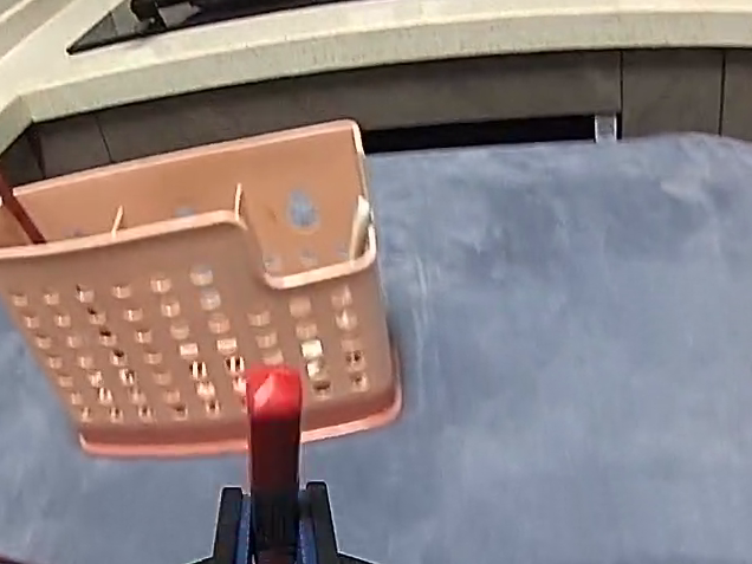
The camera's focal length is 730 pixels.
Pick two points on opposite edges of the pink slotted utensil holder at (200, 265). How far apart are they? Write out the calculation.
Real size: about 16.1 cm
Edges: (158, 156), (213, 452)
Size in the image = sqrt((213 - 158)^2 + (452 - 156)^2) = 301 px
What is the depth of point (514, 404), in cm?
37.2
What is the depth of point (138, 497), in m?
0.387
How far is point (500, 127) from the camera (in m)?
0.752
